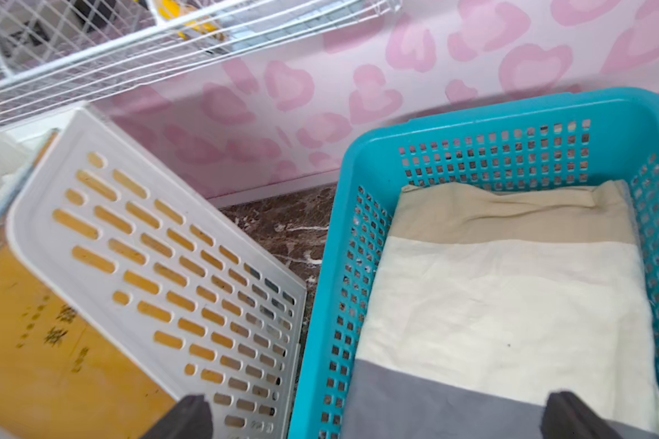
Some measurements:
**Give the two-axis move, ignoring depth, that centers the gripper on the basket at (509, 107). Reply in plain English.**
Needs 4.6 inches right and 0.4 inches up to point at the basket.

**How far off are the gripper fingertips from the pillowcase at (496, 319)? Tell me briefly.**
It measures 8.6 inches.

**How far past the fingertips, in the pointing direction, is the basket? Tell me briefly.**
Estimated 10.4 inches.

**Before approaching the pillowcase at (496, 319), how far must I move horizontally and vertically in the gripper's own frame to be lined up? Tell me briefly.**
The gripper should go 3.7 inches right and 4.6 inches down.

